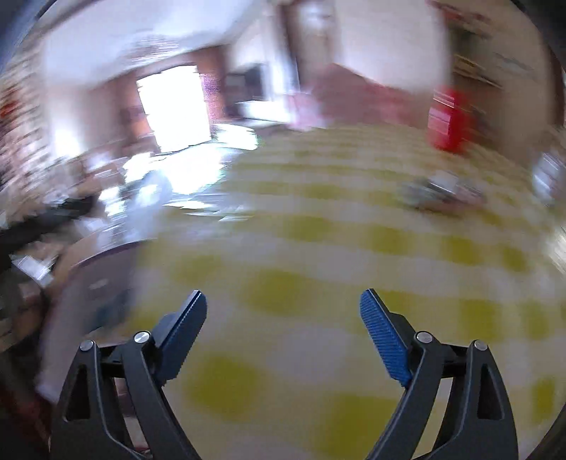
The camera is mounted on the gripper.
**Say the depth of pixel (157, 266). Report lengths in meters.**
0.277

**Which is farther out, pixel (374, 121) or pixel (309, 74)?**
pixel (309, 74)

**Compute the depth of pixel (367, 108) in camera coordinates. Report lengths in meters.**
1.110

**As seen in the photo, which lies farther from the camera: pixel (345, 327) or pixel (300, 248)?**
pixel (300, 248)

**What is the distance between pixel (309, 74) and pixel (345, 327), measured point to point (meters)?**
2.951

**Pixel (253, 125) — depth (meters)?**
3.076

